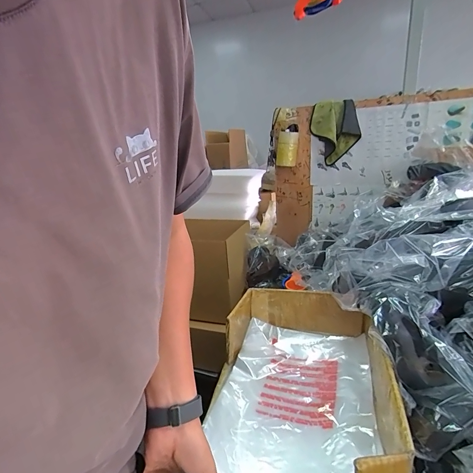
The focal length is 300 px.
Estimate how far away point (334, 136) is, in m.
1.177
